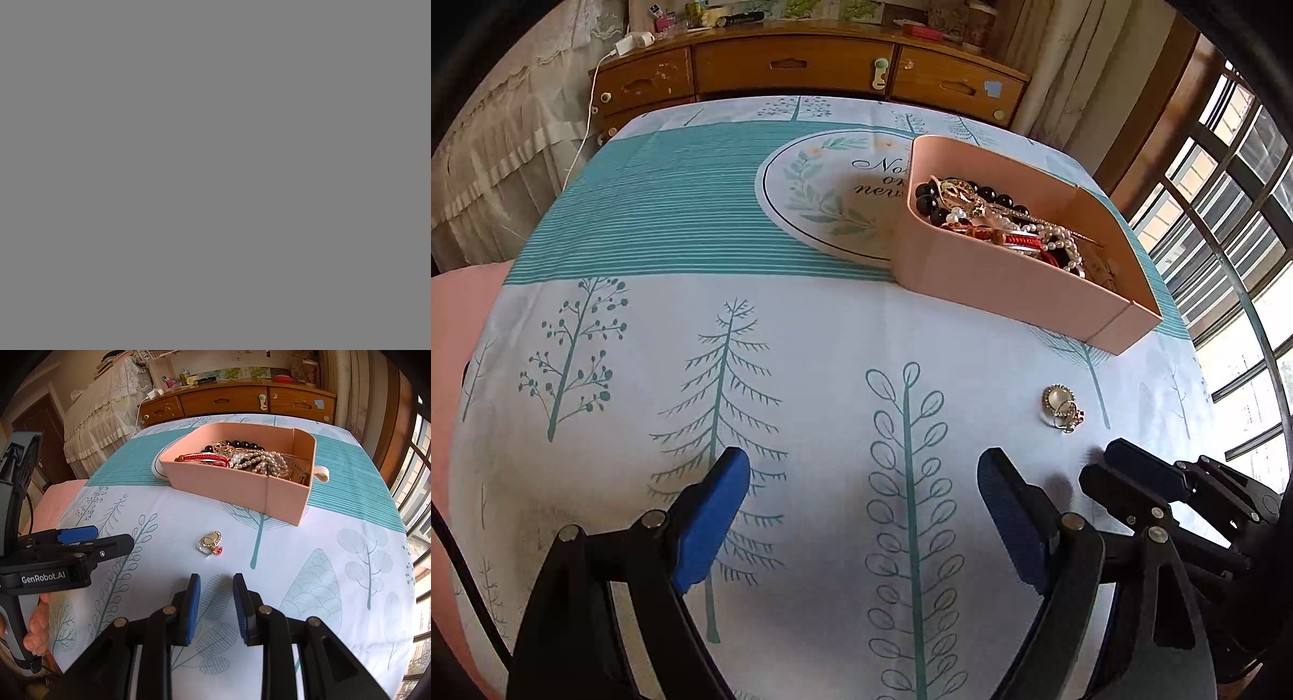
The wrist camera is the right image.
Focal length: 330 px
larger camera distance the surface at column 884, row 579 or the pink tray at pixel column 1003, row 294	the pink tray at pixel column 1003, row 294
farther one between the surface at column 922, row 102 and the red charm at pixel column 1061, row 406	the surface at column 922, row 102
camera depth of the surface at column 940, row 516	128 millimetres
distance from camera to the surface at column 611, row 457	117 millimetres
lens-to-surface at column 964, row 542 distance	123 millimetres
